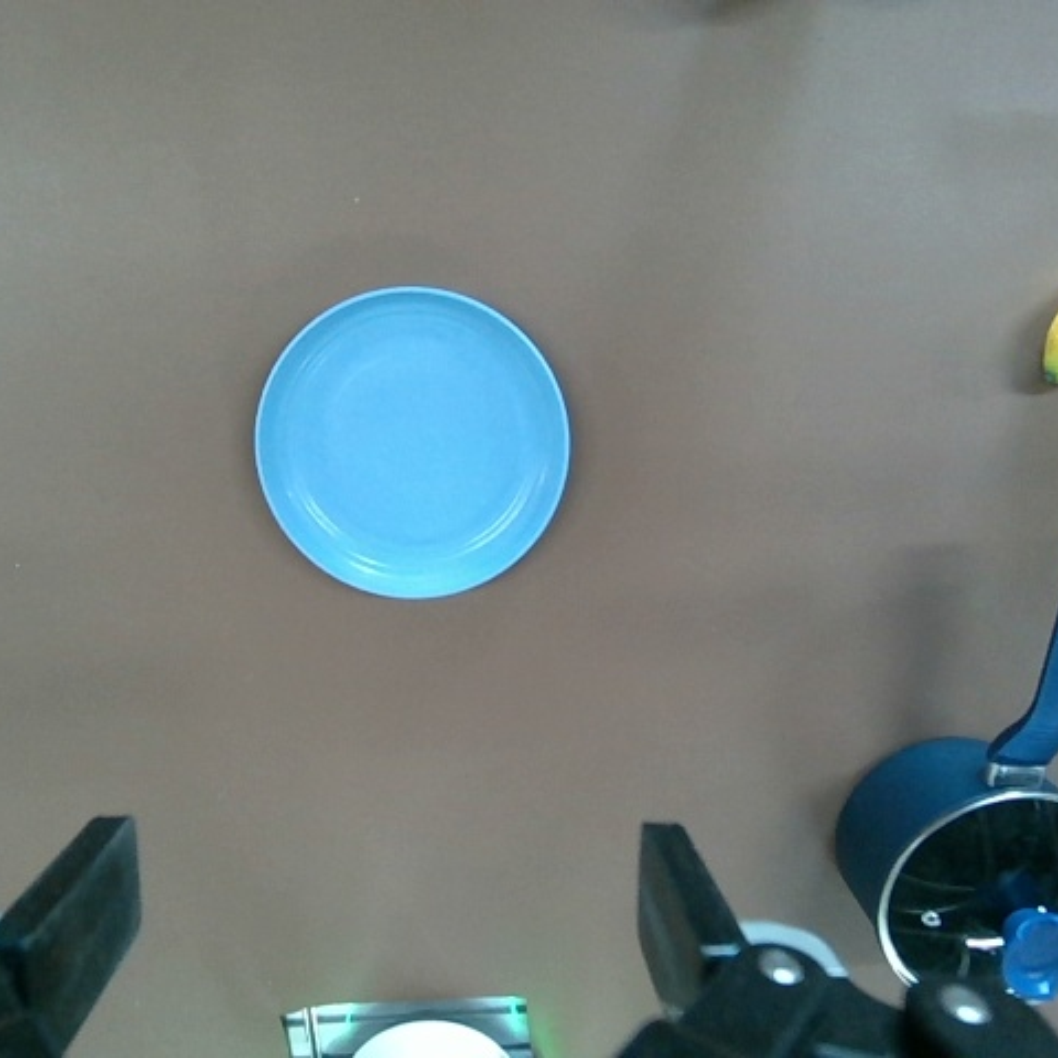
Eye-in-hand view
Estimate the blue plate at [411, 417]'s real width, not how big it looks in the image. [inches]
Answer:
8 in
